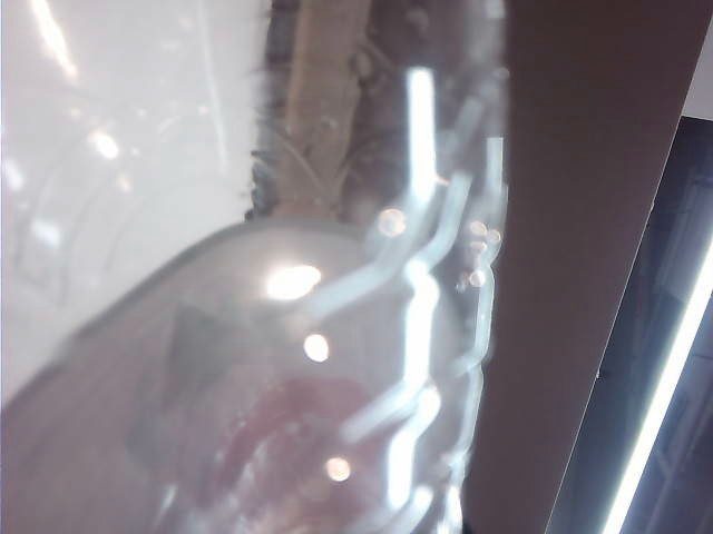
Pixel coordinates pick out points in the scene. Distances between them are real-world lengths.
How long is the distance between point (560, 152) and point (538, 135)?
27 mm

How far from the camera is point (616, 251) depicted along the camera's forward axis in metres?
0.487

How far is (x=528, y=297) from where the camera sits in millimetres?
512

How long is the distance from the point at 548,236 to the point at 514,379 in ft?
0.511

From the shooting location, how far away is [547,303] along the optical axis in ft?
1.675

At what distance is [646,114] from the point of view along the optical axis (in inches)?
17.93

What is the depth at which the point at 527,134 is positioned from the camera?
0.475 meters

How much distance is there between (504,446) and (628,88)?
379mm

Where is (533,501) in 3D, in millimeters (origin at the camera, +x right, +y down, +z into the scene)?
(189, 262, 565)

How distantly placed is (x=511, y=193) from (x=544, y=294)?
10.8 centimetres

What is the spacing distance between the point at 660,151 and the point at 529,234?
133mm

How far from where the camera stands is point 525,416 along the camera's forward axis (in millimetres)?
542

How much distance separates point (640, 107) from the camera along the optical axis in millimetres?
455

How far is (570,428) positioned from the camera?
53.6 cm

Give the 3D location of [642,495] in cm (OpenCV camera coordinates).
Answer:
(172.7, 142.6, 314.0)

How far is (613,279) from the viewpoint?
493 millimetres

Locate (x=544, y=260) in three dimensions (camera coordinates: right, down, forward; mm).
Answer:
(179, -4, 501)

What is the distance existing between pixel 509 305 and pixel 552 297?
0.041m
